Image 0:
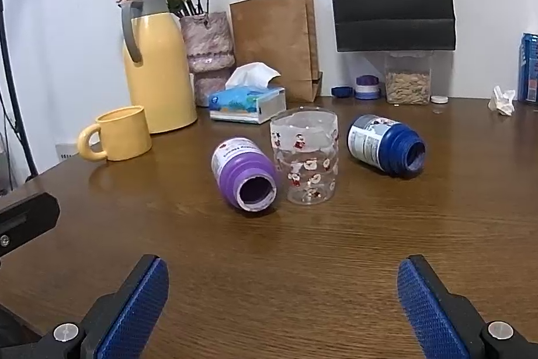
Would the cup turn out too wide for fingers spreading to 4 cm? Yes.
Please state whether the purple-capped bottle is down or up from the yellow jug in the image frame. Down.
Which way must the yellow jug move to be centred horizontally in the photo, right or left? Right.
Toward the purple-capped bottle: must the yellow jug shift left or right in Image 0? Right.
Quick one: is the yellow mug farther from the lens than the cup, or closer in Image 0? Farther.
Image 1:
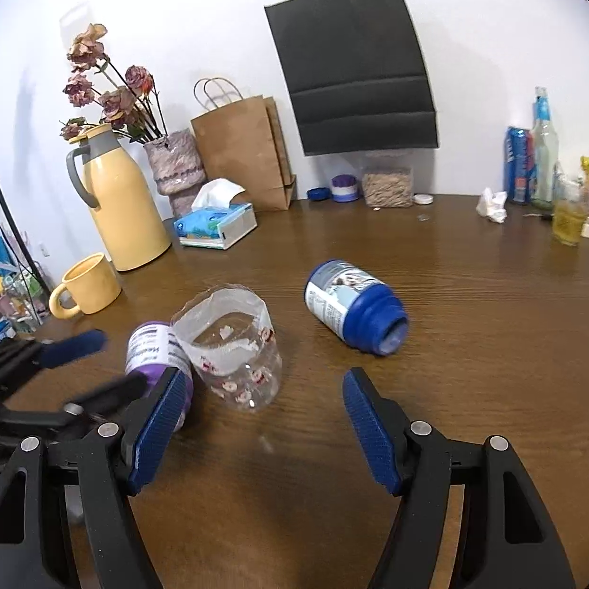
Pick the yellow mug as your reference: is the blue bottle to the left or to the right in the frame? Right.
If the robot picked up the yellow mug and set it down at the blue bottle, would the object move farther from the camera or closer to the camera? Closer.
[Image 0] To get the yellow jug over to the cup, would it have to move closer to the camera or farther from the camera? Closer.
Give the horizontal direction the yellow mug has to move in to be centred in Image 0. Right.
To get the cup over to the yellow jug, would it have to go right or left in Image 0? Left.
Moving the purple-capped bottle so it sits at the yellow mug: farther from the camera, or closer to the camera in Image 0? Farther.
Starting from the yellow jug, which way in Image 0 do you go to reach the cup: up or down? Down.
